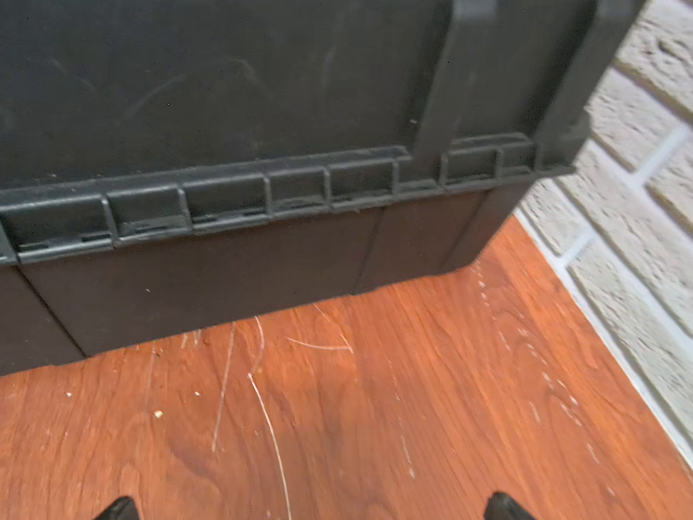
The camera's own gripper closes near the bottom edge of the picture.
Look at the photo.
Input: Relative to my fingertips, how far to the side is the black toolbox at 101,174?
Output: 2.9 inches to the left.
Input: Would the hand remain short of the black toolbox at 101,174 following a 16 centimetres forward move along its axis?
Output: No.
